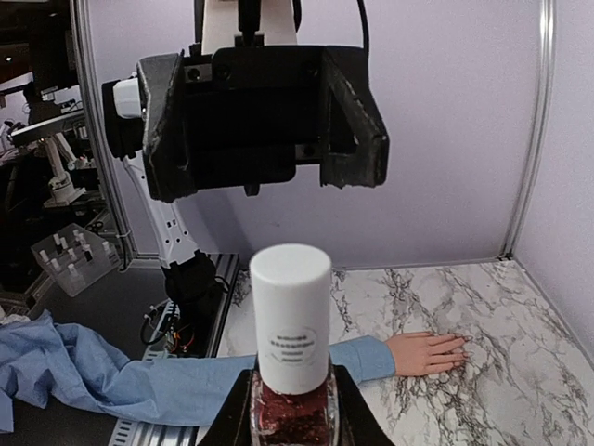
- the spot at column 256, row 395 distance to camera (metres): 0.067
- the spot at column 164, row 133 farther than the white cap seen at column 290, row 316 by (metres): 0.035
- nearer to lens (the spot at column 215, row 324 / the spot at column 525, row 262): spot at column 215, row 324
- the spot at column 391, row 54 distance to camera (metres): 0.560
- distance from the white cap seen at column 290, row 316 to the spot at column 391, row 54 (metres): 0.647
